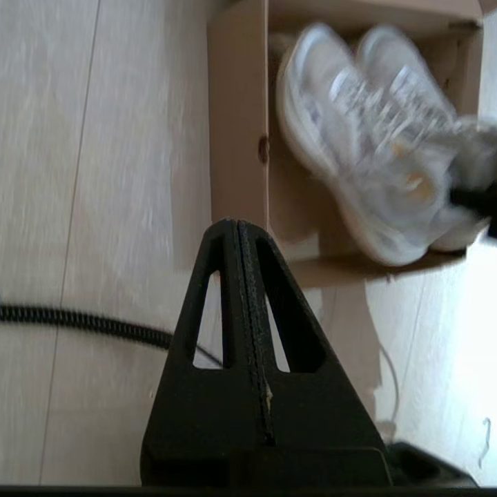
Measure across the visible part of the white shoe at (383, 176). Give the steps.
True size ≈ 25.5 cm
Edge pixels: (279, 72), (441, 233)
Size in pixels = √((441 − 279)² + (233 − 72)²) = 228 px
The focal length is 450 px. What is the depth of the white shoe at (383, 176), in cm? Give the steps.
Depth = focal length × true size ÷ size in pixels = 450 × 25.5 ÷ 228 = 50.3 cm
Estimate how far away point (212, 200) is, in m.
0.57
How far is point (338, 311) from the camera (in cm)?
69.5
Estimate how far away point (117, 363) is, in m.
0.55
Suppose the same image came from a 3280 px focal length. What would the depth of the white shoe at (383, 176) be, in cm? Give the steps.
Depth = focal length × true size ÷ size in pixels = 3280 × 25.5 ÷ 228 = 366.8 cm
